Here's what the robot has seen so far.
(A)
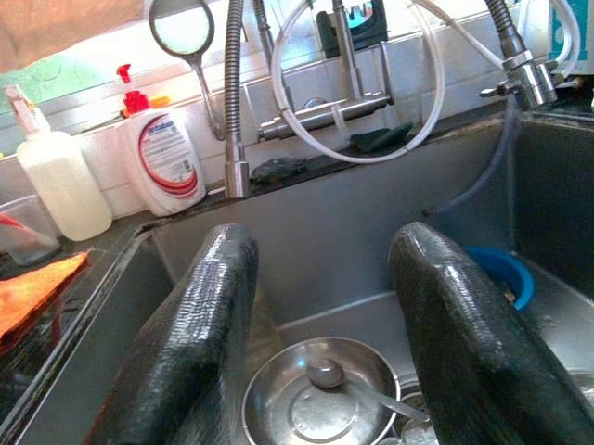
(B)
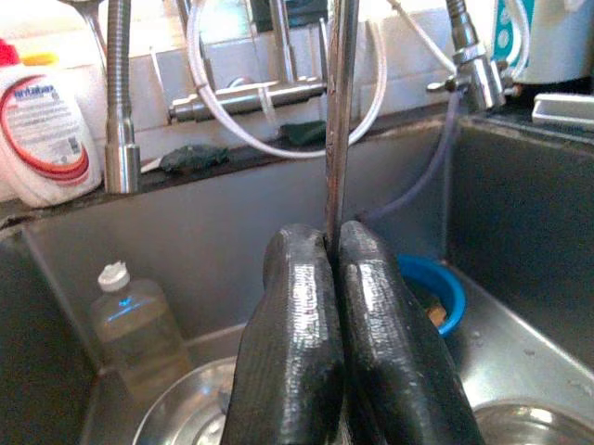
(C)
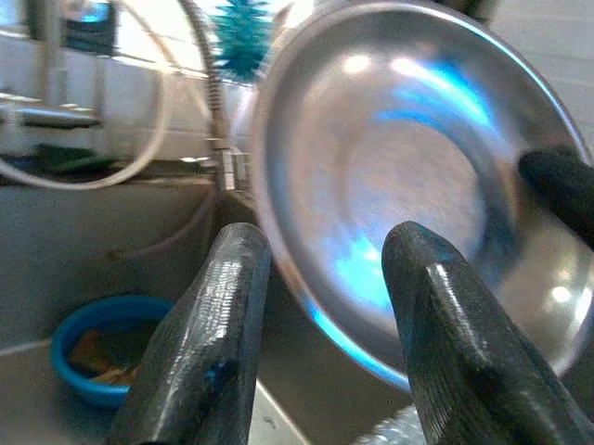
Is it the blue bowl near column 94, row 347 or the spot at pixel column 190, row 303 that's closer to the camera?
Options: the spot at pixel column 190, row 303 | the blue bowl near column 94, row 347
the spot at pixel column 190, row 303
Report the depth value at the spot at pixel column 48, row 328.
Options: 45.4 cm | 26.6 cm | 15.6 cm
45.4 cm
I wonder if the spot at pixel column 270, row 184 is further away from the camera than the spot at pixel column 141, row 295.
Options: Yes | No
No
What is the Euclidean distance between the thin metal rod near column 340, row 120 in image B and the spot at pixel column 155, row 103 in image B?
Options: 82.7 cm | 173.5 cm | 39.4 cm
39.4 cm
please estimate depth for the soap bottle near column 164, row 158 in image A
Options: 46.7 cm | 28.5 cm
46.7 cm
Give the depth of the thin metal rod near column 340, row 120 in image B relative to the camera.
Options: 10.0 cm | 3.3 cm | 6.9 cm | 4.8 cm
6.9 cm
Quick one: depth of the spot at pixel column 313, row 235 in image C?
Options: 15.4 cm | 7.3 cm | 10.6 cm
15.4 cm
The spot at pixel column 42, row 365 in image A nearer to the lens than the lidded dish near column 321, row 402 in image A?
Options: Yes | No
Yes
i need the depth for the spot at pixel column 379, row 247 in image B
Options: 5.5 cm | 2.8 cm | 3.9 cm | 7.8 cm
7.8 cm
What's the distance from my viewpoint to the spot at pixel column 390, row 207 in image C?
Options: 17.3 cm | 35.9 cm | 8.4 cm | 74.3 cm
17.3 cm
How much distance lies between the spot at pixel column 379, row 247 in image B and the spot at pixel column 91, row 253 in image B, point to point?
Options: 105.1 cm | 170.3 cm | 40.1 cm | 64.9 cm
40.1 cm
